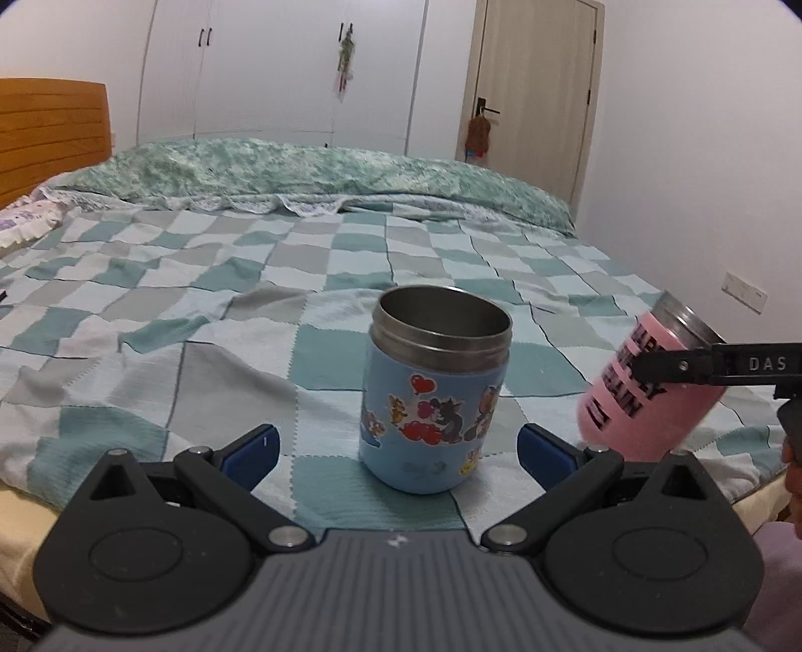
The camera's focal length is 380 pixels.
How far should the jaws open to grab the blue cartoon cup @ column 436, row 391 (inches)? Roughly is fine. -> About 3 inches.
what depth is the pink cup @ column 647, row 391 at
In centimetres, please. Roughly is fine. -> About 18 centimetres.
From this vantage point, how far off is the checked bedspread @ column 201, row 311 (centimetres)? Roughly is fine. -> About 40 centimetres.
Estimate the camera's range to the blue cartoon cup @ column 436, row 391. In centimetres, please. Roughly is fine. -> About 18 centimetres.
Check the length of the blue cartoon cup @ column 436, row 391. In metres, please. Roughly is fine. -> About 0.13 metres.
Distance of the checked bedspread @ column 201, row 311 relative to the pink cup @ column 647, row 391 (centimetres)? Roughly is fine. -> About 44 centimetres.
